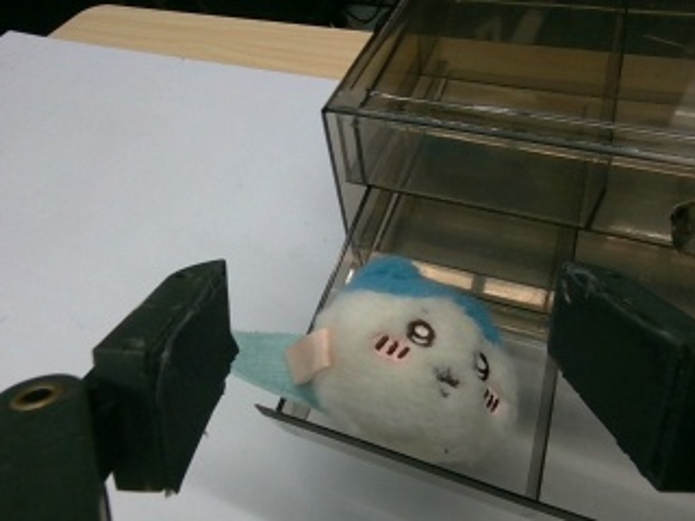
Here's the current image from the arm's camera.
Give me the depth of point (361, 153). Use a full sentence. Point (361, 153) is at a depth of 15.1 centimetres.
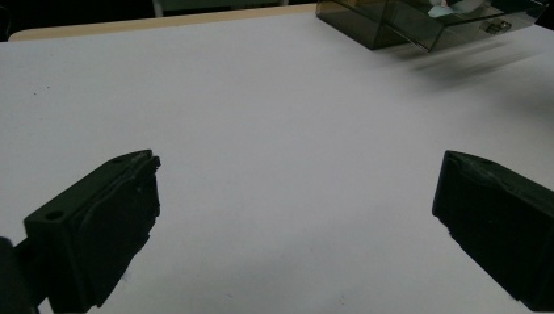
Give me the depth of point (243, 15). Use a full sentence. Point (243, 15) is at a depth of 47.2 centimetres.
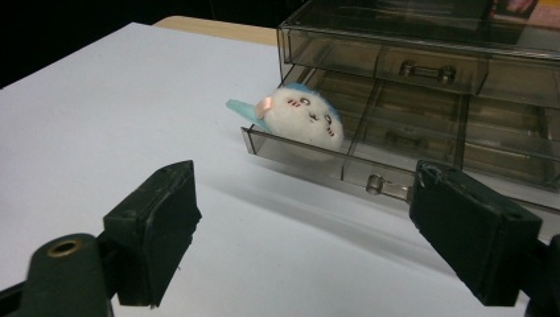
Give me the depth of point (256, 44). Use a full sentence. Point (256, 44) is at a depth of 44.1 centimetres.
